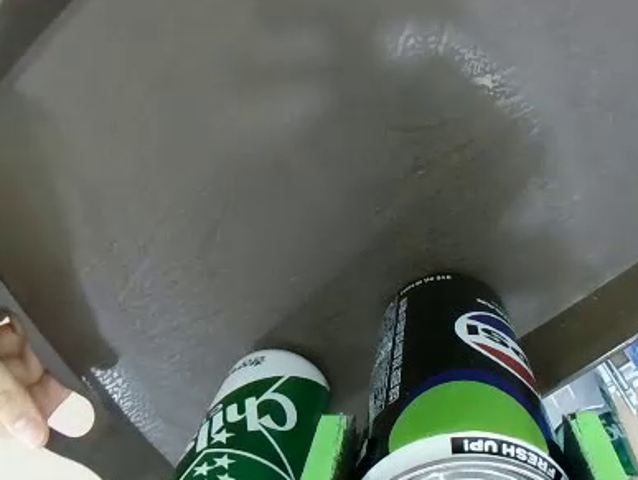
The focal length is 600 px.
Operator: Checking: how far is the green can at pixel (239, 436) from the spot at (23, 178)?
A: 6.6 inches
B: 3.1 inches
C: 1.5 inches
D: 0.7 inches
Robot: A: 6.6 inches
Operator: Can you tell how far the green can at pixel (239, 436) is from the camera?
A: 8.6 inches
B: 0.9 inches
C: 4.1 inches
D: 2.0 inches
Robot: A: 8.6 inches
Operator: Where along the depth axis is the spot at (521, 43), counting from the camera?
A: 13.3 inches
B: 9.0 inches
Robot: B: 9.0 inches
